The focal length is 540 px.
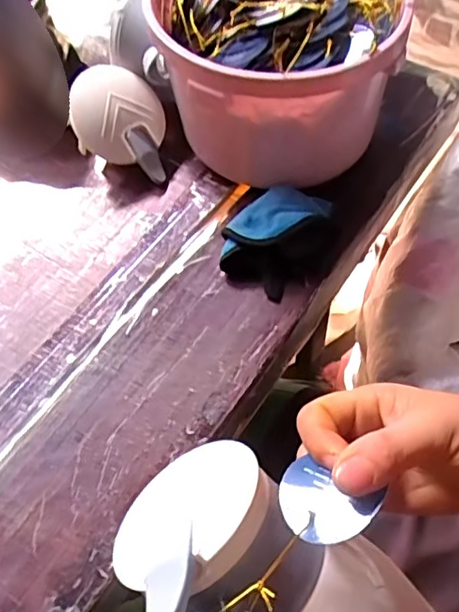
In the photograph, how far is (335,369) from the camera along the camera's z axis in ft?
3.848

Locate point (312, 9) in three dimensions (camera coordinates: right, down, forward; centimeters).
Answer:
(6.8, -23.4, 45.7)

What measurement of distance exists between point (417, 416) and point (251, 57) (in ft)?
1.152

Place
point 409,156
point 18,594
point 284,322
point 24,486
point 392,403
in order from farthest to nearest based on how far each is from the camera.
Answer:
point 409,156 > point 284,322 > point 24,486 > point 18,594 > point 392,403

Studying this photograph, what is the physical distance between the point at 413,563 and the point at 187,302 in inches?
11.68

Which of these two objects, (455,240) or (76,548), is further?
(455,240)

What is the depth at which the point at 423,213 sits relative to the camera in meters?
0.578

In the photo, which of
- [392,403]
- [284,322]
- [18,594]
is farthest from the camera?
[284,322]

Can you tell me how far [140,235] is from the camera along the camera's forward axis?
530 mm

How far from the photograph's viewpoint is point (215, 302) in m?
0.486

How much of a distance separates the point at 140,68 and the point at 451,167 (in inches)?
12.77

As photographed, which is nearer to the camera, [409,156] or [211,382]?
[211,382]

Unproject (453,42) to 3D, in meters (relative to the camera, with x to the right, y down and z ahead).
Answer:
(0.339, -0.394, 0.832)

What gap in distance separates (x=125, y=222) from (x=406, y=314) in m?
0.302

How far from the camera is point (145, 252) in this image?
51.8 cm

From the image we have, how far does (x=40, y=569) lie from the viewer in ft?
1.220

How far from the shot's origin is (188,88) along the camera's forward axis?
465mm

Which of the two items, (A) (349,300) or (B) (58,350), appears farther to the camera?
(A) (349,300)

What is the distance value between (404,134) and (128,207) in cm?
29.6

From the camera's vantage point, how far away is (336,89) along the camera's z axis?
1.441ft

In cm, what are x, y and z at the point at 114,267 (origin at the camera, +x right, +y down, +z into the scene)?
(-10.2, -3.3, 51.1)

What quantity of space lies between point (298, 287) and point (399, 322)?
151mm

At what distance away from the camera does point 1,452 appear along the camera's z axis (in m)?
0.422
